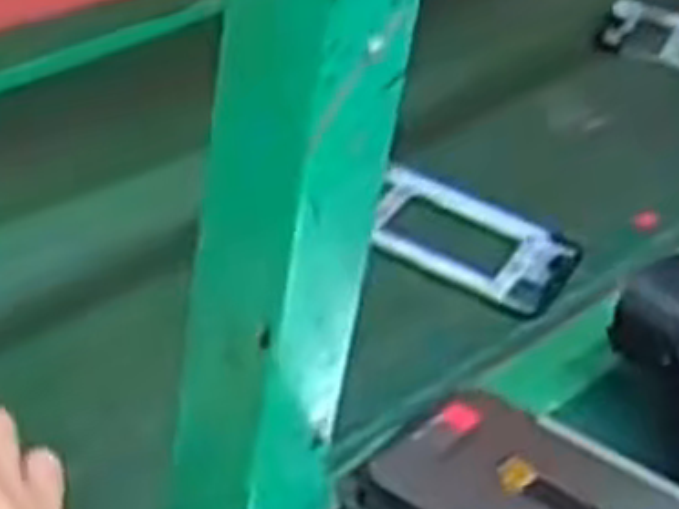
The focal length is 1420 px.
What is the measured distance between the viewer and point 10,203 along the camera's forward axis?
73.9 centimetres

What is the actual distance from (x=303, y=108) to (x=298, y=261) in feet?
0.188

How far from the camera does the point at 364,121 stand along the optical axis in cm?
42.1

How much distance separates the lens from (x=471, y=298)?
763mm

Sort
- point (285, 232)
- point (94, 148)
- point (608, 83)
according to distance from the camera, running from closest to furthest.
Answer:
point (285, 232)
point (94, 148)
point (608, 83)

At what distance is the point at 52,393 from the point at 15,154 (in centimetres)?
18.3

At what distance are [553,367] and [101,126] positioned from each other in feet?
0.905

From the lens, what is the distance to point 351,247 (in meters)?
0.457

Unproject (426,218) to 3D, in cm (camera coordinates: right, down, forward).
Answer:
(5.0, -2.1, 83.2)

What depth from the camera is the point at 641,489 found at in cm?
53.2

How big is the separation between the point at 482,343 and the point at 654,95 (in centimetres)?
28.4

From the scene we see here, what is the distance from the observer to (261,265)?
1.447ft

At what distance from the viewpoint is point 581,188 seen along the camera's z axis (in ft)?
2.749

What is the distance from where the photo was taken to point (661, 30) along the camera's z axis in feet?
3.348

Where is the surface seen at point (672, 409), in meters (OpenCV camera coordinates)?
(0.145, 0.068, 0.649)

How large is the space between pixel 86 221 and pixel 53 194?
38 mm

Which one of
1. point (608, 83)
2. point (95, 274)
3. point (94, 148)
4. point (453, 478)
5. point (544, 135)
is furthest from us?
point (608, 83)

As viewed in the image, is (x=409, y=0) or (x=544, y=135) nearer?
(x=409, y=0)

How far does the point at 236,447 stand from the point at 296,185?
116mm

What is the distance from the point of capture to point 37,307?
0.678m

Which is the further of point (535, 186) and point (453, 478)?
point (535, 186)

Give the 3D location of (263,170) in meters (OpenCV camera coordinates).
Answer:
(-0.022, -0.025, 0.422)

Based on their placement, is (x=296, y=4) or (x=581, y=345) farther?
(x=581, y=345)
